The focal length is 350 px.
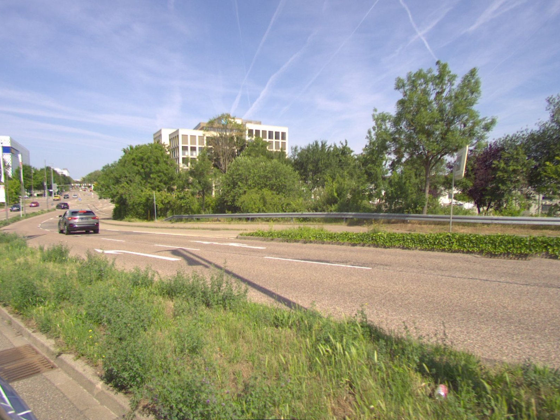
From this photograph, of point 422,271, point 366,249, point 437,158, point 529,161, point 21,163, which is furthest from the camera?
point 21,163

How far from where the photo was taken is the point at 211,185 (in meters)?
30.2

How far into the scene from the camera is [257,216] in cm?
2565

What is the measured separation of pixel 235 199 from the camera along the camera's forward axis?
1336 inches

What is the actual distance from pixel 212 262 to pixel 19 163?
71286 mm

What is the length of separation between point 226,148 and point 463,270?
181 feet

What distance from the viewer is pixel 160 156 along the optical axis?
62.5 meters

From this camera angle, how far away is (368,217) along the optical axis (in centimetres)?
2012

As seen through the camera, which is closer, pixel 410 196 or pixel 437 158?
pixel 437 158

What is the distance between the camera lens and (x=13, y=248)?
35.6ft

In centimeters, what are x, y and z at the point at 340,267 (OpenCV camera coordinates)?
(133, 125, 781)

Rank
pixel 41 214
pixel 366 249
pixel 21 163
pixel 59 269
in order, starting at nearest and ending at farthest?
pixel 59 269 → pixel 366 249 → pixel 21 163 → pixel 41 214

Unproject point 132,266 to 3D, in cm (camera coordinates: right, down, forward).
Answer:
(-366, 136, 859)

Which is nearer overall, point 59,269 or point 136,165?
point 59,269

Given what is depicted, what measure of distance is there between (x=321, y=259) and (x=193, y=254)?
4.15 meters

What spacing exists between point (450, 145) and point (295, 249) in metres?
9.30

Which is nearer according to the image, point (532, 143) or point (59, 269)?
point (59, 269)

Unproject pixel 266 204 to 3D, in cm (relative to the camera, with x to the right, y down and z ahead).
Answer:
(-108, -44, 2721)

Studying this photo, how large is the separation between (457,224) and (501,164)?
64.3 ft

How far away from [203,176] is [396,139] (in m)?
18.3

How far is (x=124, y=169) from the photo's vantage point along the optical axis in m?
56.4

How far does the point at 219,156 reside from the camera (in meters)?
59.5

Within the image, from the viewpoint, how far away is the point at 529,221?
15.4 m
